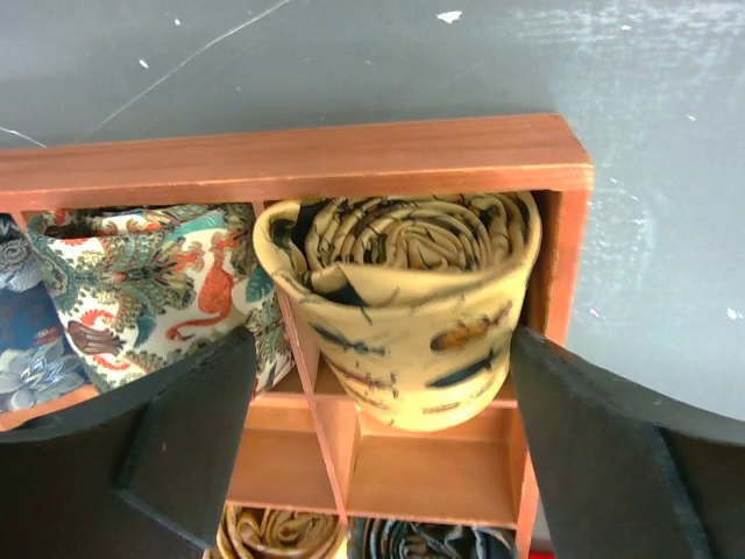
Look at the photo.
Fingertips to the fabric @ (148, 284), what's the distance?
Close to 2.8 inches.
